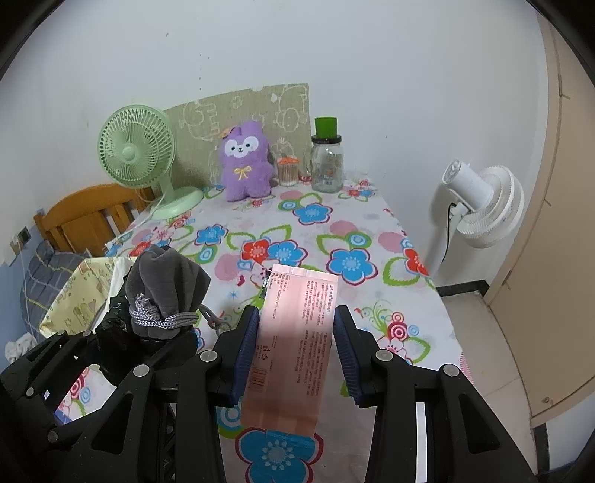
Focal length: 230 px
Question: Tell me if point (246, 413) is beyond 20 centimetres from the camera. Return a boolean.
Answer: false

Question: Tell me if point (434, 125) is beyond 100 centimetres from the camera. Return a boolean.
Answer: false

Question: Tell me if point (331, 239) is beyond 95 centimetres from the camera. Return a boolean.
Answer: false

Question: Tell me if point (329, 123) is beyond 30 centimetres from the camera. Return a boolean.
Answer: true

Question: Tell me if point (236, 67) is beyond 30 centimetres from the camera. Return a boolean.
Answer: true

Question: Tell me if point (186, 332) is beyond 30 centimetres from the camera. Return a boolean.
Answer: false

